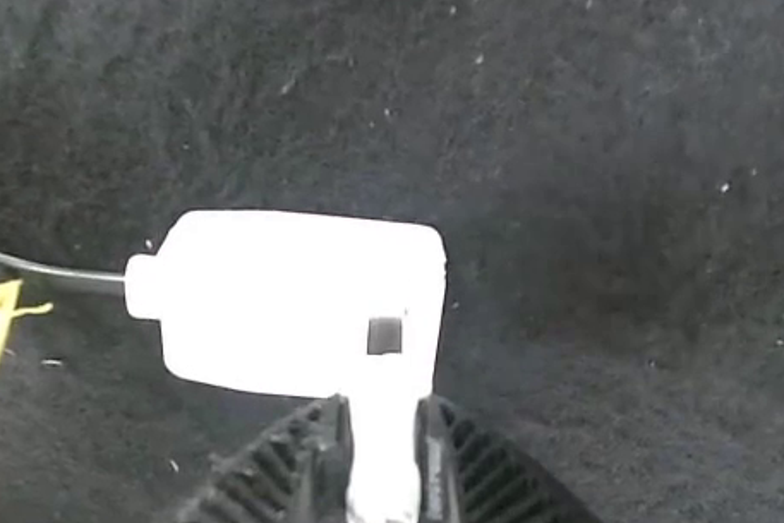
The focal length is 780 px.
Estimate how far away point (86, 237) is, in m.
0.144
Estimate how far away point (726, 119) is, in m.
0.126
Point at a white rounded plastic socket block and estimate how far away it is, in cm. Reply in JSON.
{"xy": [263, 300], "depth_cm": 13.8}
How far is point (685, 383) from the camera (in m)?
0.158
